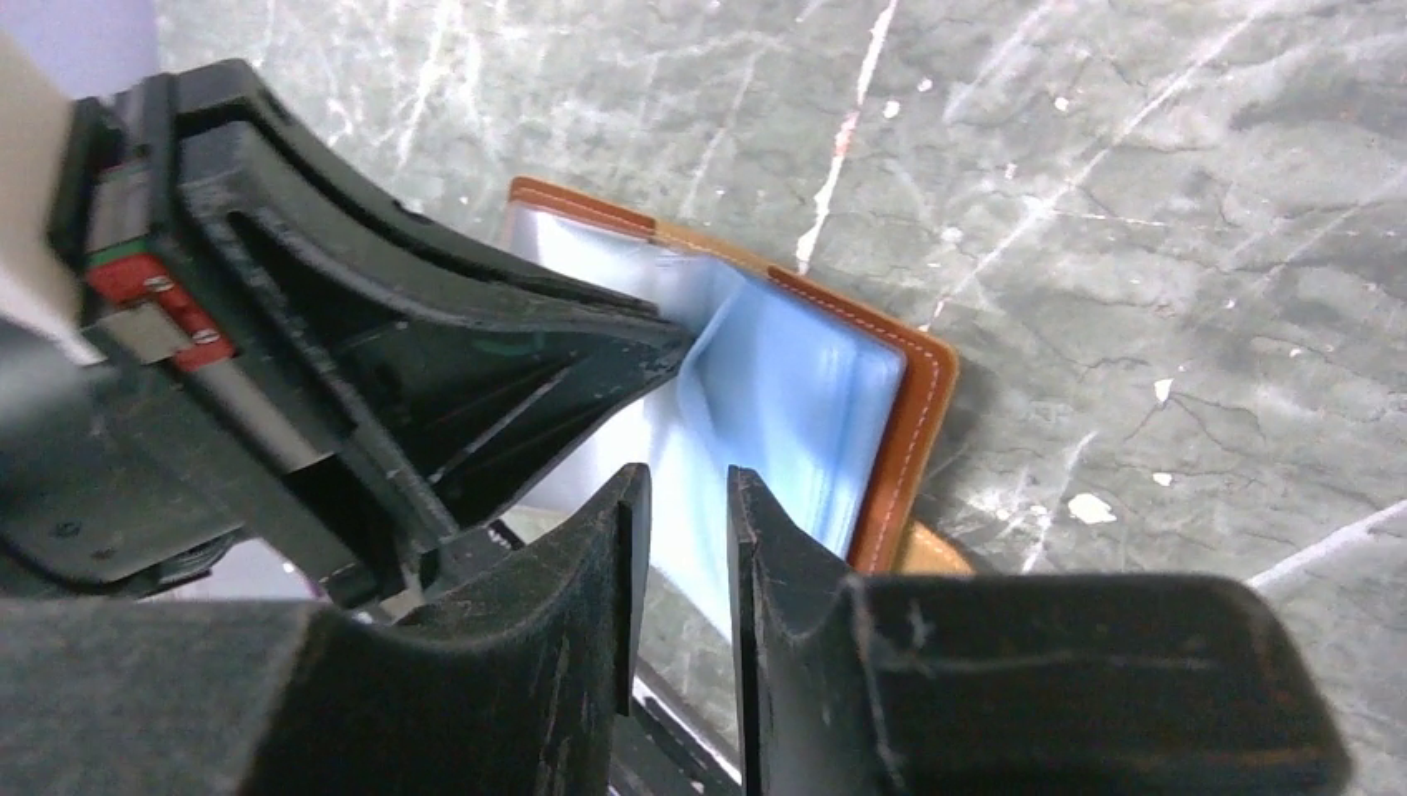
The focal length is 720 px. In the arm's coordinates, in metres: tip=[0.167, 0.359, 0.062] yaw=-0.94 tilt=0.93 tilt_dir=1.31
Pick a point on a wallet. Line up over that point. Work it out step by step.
Wallet: pixel (808, 393)
Going straight down, the gripper lands at: (801, 445)
Gap right in the picture: about 0.002 m
Gap up in the picture: about 0.013 m
Picture right, in the arm's axes = (cos(yaw), sin(yaw)) = (cos(-0.94), sin(-0.94)) = (0.590, -0.808)
Picture up, in the arm's axes = (-sin(yaw), cos(yaw)) = (0.808, 0.590)
Move = gap right * picture right + gap up * picture up = 0.002 * (0.590, -0.808) + 0.013 * (0.808, 0.590) = (0.012, 0.006) m
Target = tip + move = (0.167, 0.359) + (0.012, 0.006) = (0.179, 0.365) m
Length of the move = sqrt(0.012^2 + 0.006^2) = 0.013 m
Lined up before moving (within 0.02 m)? 0.013 < 0.02, so yes
